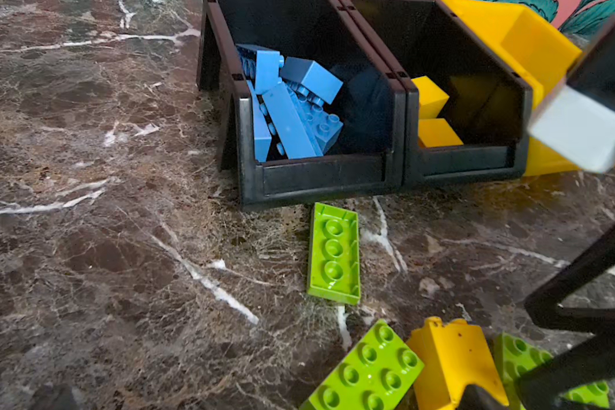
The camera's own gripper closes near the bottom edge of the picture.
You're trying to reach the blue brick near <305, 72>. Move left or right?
Right, as far as I can tell.
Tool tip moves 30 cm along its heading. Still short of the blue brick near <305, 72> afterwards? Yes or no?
No
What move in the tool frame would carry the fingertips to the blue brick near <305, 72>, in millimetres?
The gripper should go 38 mm right, 24 mm up and 246 mm forward.
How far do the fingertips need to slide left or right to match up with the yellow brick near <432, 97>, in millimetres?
161 mm right.
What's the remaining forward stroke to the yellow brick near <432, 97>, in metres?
About 0.287 m along the axis.
